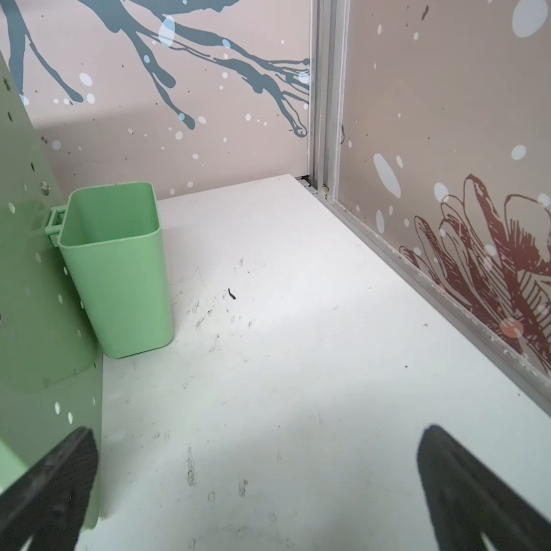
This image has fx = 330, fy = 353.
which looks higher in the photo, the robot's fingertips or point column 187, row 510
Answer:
the robot's fingertips
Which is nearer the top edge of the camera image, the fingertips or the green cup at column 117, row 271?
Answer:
the green cup at column 117, row 271
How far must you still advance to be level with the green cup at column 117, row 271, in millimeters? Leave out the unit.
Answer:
121
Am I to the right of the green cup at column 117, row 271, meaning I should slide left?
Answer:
yes
